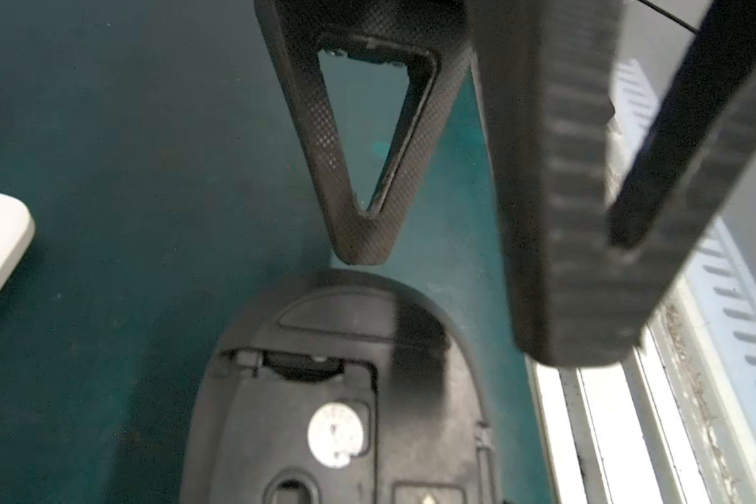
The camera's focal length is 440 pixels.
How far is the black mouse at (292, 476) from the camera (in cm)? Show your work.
Physical size ~ 5.2 cm
Edge pixels: (183, 476), (495, 478)
Size in pixels = sqrt((495 - 183)**2 + (478 - 476)**2) = 312 px
Distance = focal length * physical size / size in pixels = 440 * 5.2 / 312 = 7.3 cm
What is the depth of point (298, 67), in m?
0.113
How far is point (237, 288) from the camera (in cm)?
15.2
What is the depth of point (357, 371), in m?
0.080
